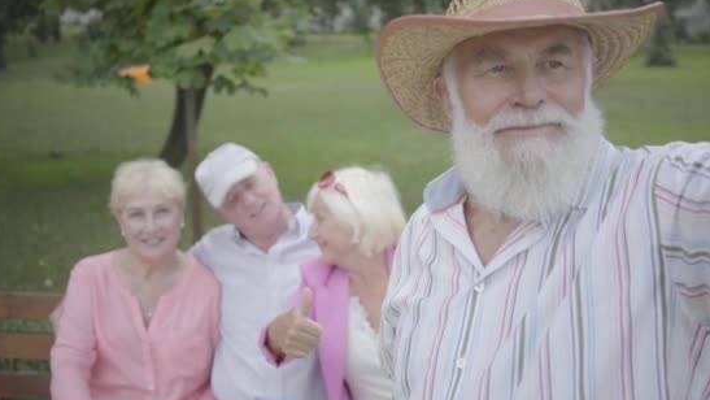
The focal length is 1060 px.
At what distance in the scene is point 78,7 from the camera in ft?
15.5

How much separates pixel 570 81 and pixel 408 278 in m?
0.48

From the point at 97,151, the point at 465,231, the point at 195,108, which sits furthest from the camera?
the point at 97,151

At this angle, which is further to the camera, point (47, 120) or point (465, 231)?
point (47, 120)

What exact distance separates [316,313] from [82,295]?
865mm

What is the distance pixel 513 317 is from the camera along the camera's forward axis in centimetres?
168

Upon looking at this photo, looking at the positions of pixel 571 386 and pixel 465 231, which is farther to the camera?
pixel 465 231

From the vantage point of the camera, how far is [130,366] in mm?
3587

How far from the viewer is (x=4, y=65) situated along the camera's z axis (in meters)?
5.96

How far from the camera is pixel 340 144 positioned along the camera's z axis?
568 cm

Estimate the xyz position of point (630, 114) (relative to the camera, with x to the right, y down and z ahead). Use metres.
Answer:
(1.36, -0.42, 5.23)

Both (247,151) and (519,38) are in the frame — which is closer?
(519,38)

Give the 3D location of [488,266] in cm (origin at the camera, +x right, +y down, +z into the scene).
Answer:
(22, 11, 175)

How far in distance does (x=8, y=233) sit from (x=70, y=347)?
2267 millimetres

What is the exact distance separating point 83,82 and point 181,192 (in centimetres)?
125

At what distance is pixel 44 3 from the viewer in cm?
484

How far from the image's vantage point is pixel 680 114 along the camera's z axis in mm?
5101

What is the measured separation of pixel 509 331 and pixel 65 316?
7.56 ft

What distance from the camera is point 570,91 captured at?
5.82 ft

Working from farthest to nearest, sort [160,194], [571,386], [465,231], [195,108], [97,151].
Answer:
1. [97,151]
2. [195,108]
3. [160,194]
4. [465,231]
5. [571,386]

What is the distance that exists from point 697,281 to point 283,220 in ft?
7.43

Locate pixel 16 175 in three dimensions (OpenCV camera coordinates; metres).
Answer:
(-1.88, -0.13, 5.87)

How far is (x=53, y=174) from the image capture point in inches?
231
